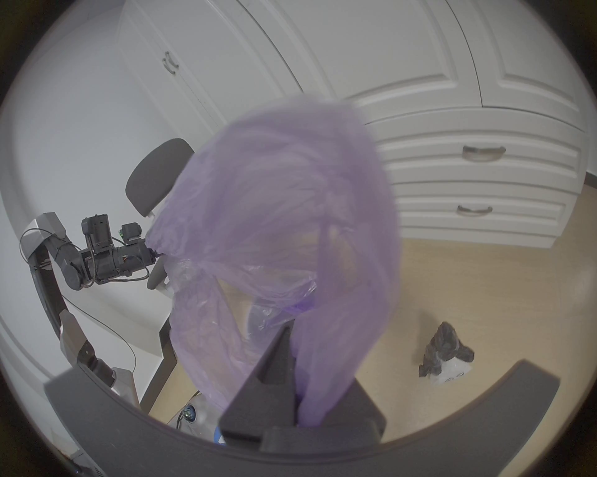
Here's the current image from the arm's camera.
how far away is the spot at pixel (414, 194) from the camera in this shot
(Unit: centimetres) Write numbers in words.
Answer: Forty centimetres.
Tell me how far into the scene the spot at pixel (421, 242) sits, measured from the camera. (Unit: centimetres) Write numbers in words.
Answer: Fifty-one centimetres.
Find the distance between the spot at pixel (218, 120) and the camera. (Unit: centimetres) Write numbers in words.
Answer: Fifty-one centimetres.
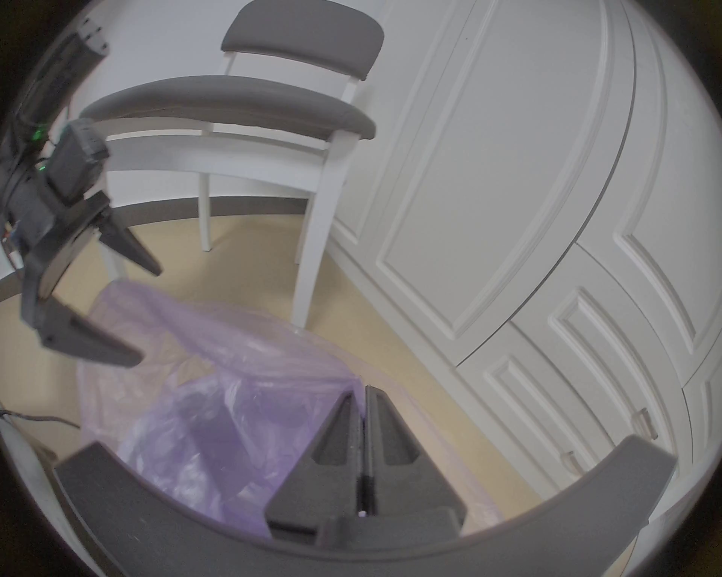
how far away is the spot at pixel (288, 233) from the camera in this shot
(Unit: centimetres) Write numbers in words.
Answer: Eighty-one centimetres.
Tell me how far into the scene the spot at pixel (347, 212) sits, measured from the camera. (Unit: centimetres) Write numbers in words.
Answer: Sixty-three centimetres.
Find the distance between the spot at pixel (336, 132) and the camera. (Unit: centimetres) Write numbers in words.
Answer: Sixteen centimetres.
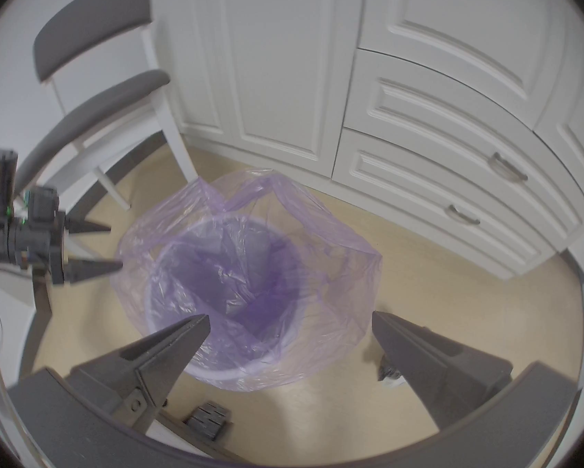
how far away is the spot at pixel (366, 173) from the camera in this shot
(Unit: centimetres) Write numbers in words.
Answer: Forty-seven centimetres.
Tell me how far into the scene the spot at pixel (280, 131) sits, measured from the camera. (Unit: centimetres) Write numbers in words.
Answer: Forty-nine centimetres.
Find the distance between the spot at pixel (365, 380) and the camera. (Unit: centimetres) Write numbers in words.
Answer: Thirty-three centimetres.
